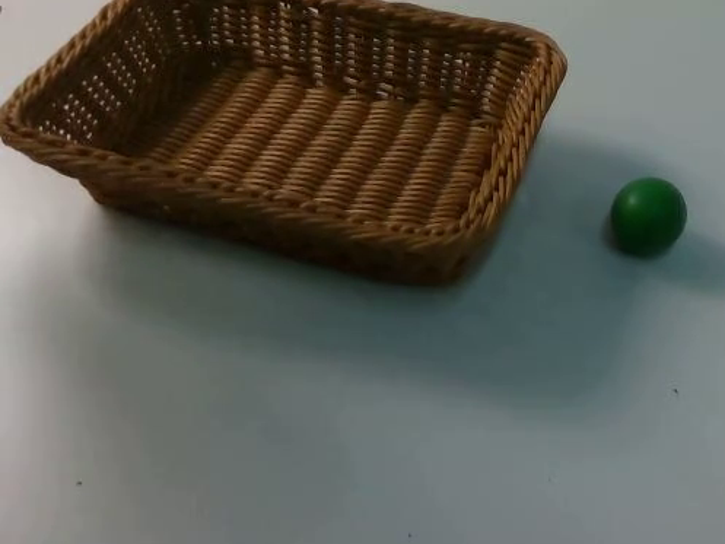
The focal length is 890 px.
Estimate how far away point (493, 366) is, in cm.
46.8
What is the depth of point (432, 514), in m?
0.413
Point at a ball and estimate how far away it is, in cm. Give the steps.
Pixel: (646, 216)
Edge pixels: (637, 258), (657, 178)
Size in the image = √((657 − 637)² + (258 − 178)²) = 82 px
Physical size ≈ 4.7 cm
Depth = focal length × physical size / size in the image = 890 × 4.7 / 82 = 51.0 cm
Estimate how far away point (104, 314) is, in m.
0.491
